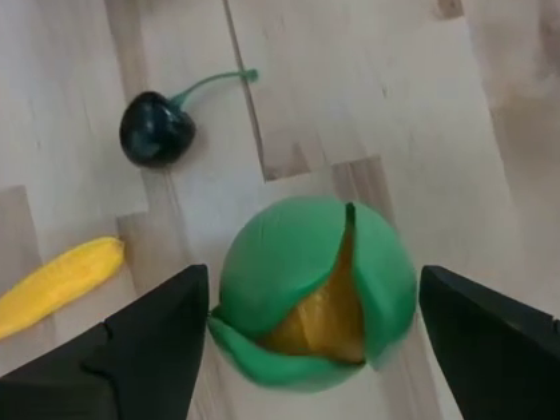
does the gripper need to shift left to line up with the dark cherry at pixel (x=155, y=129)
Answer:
Yes
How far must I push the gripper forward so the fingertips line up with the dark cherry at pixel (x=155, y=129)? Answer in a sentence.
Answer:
The along-axis distance from the fingertips to the dark cherry at pixel (x=155, y=129) works out to 5 cm.
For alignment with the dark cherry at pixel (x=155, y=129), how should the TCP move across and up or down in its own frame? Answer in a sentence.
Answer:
The alignment correction needed for the dark cherry at pixel (x=155, y=129) in the gripper's frame is 5 cm left and 3 cm up.
